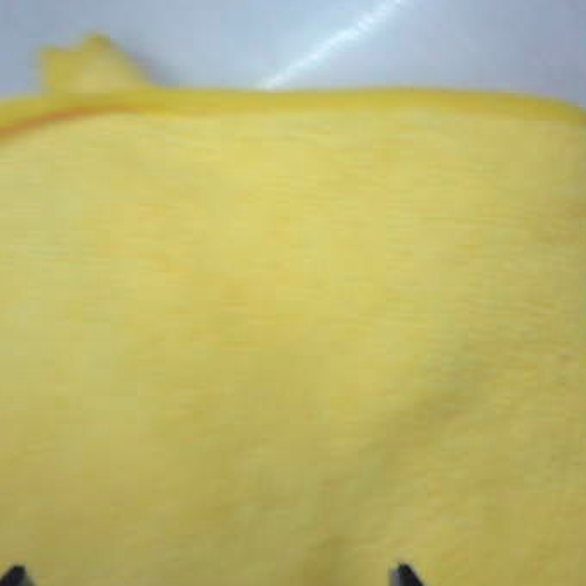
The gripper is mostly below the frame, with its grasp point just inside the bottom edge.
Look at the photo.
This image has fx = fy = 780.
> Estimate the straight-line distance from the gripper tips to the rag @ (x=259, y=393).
approx. 7 centimeters
